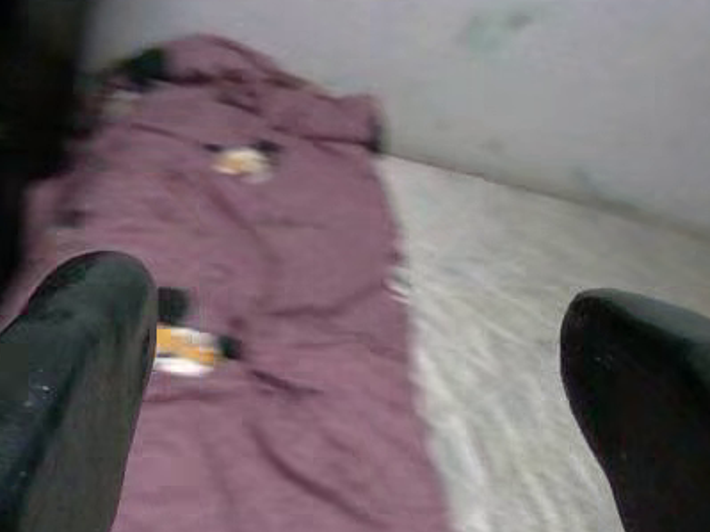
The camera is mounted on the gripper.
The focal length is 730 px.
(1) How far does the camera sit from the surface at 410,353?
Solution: 79.5 centimetres
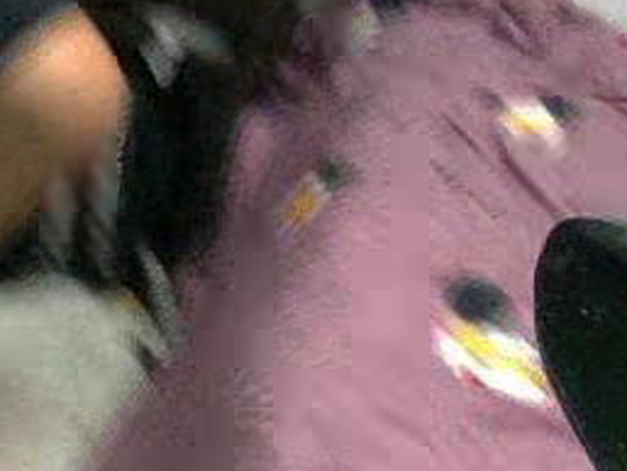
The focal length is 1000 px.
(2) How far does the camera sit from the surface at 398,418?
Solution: 69.3 centimetres
